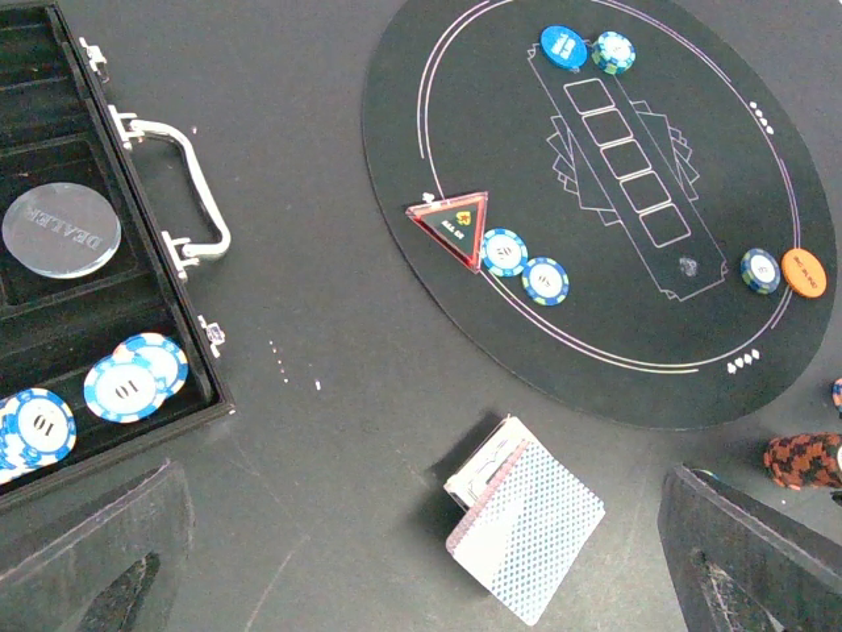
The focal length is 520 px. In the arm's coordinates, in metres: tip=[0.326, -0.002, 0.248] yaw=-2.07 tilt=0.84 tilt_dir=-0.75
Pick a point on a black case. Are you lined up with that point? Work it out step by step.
Black case: pixel (59, 137)
Where the gripper would land if lowered straight down: (322, 509)
Offset right in the picture ≈ -0.188 m
Offset up in the picture ≈ 0.223 m
Picture right, in the arm's axes = (cos(yaw), sin(yaw)) = (cos(-2.07), sin(-2.07)) = (-0.479, -0.878)
Picture up, in the arm's axes = (-sin(yaw), cos(yaw)) = (0.878, -0.479)
Move = offset right × picture right + offset up × picture up = -0.188 × (-0.479, -0.878) + 0.223 × (0.878, -0.479) = (0.286, 0.058) m
Target = tip + move = (0.326, -0.002) + (0.286, 0.058) = (0.612, 0.056) m
Distance to move = √(0.286² + 0.058²) = 0.292 m
Lined up (within 0.02 m)? 0.292 ≥ 0.02, so no
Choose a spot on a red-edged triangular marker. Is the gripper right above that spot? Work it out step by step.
Red-edged triangular marker: pixel (454, 220)
Where the gripper would land if lowered straight down: (322, 509)
Offset right in the picture ≈ 0.082 m
Offset up in the picture ≈ 0.210 m
Picture right, in the arm's axes = (cos(yaw), sin(yaw)) = (cos(-2.07), sin(-2.07)) = (-0.479, -0.878)
Picture up, in the arm's axes = (-sin(yaw), cos(yaw)) = (0.878, -0.479)
Move = offset right × picture right + offset up × picture up = 0.082 × (-0.479, -0.878) + 0.210 × (0.878, -0.479) = (0.145, -0.173) m
Target = tip + move = (0.326, -0.002) + (0.145, -0.173) = (0.471, -0.175) m
Distance to move = √(0.145² + (-0.173)²) = 0.226 m
Lined up (within 0.02 m)? 0.226 ≥ 0.02, so no
